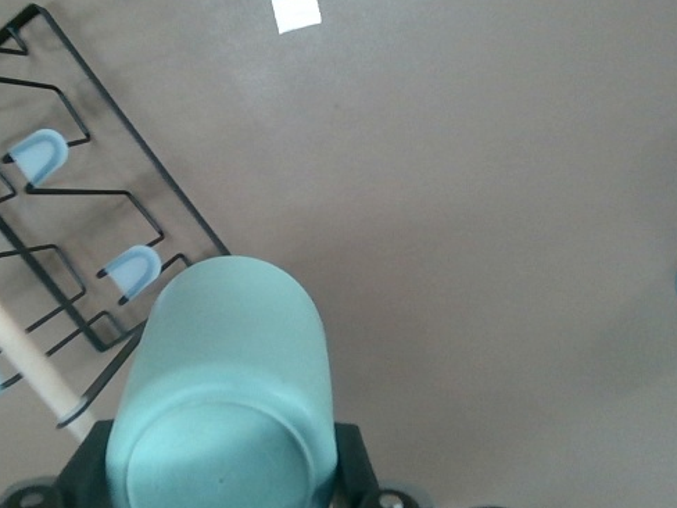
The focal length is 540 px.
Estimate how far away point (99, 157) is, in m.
0.395
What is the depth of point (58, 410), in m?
0.250
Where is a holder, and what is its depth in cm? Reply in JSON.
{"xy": [28, 231], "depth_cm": 41.2}
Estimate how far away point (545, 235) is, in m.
0.387
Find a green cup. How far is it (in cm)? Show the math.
Position in the image: (222, 404)
Edge pixels: (123, 392), (336, 445)
Size in the image = √((336 − 123)² + (445 − 392)²) = 219 px
Physical size ≈ 5.4 cm
Depth = focal length × physical size ÷ size in the image = 540 × 5.4 ÷ 219 = 13.3 cm
